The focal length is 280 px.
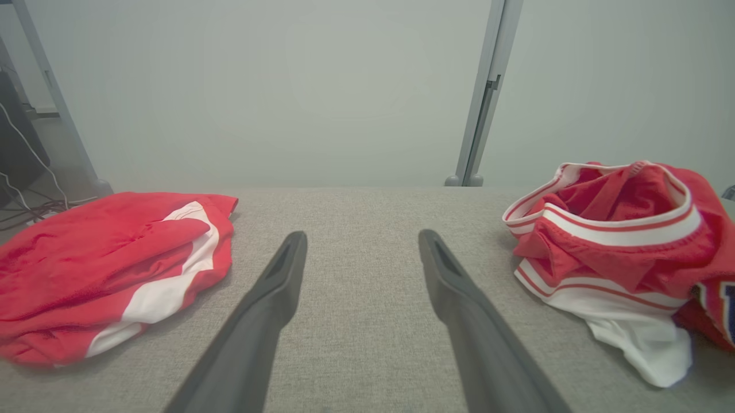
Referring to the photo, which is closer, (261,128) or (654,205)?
(654,205)

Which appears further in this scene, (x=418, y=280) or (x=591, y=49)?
(x=591, y=49)

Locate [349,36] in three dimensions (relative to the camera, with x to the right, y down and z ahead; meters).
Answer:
(-0.035, -0.351, 0.602)

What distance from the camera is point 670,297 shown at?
0.174 metres

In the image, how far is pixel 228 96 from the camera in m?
0.634

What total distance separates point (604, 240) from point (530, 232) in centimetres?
5.0

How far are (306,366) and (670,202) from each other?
0.275m

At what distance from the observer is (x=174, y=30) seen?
0.560 m

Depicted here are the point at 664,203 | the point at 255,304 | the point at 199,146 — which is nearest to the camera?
the point at 255,304

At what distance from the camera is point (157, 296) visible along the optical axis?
7.83 inches

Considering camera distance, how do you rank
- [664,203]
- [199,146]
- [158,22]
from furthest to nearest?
[199,146] > [158,22] > [664,203]

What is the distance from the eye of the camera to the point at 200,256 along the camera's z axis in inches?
10.10

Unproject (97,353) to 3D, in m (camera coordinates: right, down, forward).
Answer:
(-0.172, 0.099, 0.173)

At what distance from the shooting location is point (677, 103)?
0.730m

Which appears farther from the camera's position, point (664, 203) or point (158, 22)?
point (158, 22)

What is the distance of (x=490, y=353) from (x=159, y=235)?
26.5 centimetres

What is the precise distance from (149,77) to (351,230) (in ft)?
2.008

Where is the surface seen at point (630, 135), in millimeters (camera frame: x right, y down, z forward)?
(760, -185, 777)

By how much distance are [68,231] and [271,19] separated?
51.7 centimetres

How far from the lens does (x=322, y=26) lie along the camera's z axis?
0.587 m

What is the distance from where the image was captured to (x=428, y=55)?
2.088 feet

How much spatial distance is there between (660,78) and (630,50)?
0.135 m

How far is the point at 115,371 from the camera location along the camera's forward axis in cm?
17.7
